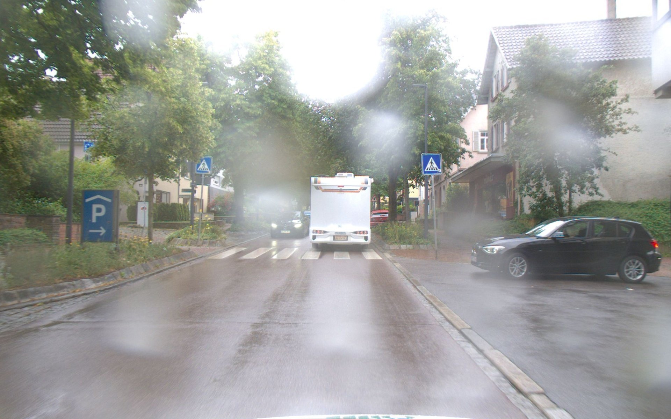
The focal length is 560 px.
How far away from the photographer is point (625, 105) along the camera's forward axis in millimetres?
26001

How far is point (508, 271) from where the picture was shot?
12756 mm

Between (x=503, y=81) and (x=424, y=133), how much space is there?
7.92 m

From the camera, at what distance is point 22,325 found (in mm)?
8868

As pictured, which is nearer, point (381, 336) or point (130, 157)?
point (381, 336)

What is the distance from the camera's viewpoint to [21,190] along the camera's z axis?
18290mm

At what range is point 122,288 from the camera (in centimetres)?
1091

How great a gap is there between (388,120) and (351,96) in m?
2.95

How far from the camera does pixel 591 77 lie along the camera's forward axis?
72.2 feet

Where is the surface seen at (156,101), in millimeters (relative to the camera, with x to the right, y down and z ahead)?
(-5089, -2745, 15550)

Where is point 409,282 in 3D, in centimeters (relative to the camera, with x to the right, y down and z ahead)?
(143, 152, 1176)

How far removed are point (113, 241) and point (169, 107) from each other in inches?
180

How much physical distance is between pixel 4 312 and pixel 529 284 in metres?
9.44

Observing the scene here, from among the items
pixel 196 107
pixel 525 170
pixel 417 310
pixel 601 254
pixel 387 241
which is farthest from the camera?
pixel 387 241

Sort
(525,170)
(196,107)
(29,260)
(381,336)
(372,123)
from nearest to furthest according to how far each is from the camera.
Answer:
1. (381,336)
2. (29,260)
3. (196,107)
4. (525,170)
5. (372,123)

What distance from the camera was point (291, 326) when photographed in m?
7.28

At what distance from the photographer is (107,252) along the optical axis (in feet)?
40.7

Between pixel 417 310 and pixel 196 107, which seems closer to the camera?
pixel 417 310

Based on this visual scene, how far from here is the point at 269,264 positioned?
51.6ft

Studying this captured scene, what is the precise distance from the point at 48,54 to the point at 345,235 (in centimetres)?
1244

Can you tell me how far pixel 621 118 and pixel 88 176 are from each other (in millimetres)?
23099

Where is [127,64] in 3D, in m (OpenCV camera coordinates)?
(-3.99, -2.51, 10.52)

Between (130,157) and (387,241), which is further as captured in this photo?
(387,241)
